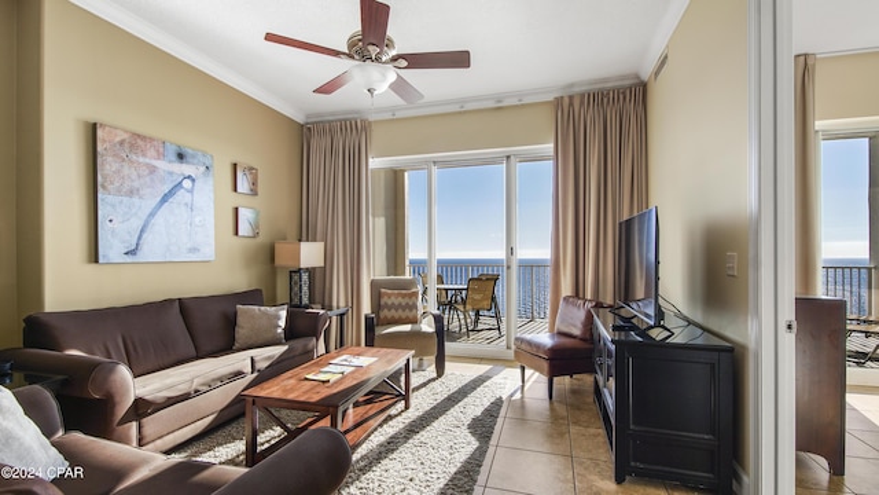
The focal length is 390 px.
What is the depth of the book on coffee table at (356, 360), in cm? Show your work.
Edges: (329, 362), (377, 358)
Physical size ≈ 34.3 cm
Size in the image = √((377 − 329)² + (362 − 358)²) = 48 px
Depth = focal length × physical size ÷ size in the image = 390 × 34.3 ÷ 48 = 278.7 cm
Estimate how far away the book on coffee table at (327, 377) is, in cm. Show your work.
Edges: (304, 376), (341, 377)
Physical size ≈ 22.8 cm
Size in the image = √((341 − 304)² + (377 − 376)²) = 37 px
Depth = focal length × physical size ÷ size in the image = 390 × 22.8 ÷ 37 = 240.3 cm
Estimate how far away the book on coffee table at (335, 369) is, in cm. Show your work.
Edges: (322, 367), (353, 370)
Physical size ≈ 20.3 cm
Size in the image = √((353 − 322)² + (370 − 367)²) = 31 px
Depth = focal length × physical size ÷ size in the image = 390 × 20.3 ÷ 31 = 255.4 cm
